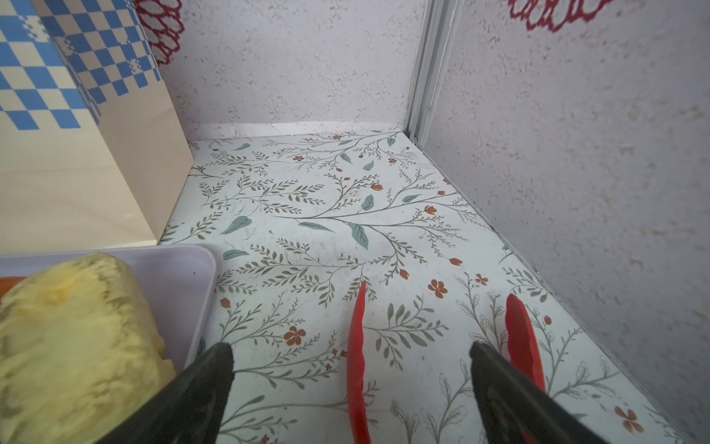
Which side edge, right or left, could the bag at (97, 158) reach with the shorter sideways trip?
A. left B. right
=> A
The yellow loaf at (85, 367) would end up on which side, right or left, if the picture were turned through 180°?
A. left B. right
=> B
